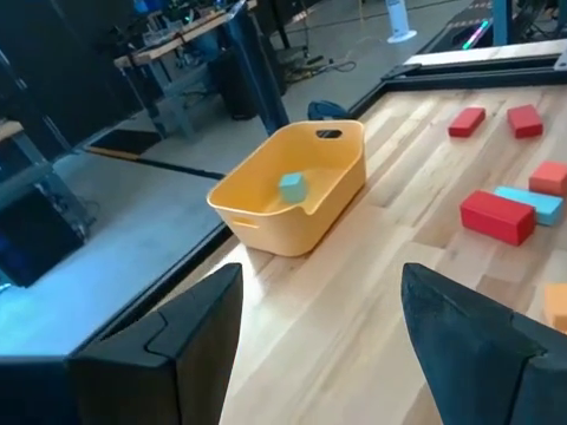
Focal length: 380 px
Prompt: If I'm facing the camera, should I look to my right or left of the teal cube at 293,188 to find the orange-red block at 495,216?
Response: left

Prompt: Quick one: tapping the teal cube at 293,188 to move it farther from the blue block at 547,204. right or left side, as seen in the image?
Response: right

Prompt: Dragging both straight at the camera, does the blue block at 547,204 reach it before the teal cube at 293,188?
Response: yes

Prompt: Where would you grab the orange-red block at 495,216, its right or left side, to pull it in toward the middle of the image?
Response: left

